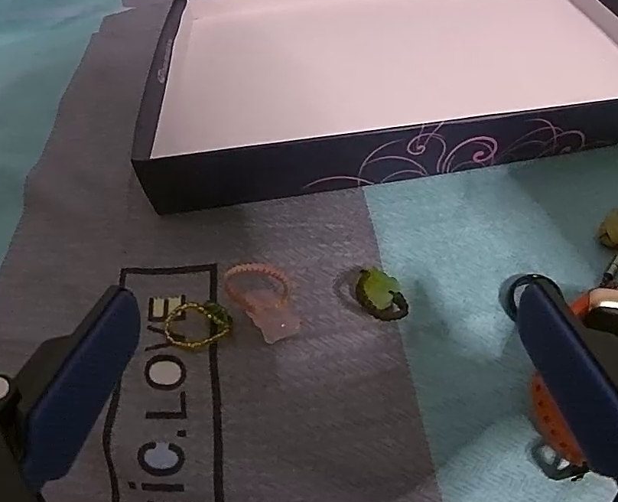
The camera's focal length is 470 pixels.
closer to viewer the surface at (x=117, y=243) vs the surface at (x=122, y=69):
surface at (x=117, y=243)
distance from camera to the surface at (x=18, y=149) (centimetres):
23.2
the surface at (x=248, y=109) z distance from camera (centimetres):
23.1
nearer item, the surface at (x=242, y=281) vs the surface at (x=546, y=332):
surface at (x=546, y=332)
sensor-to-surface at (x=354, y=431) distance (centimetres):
14.1
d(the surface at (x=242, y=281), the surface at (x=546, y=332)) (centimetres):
11.2
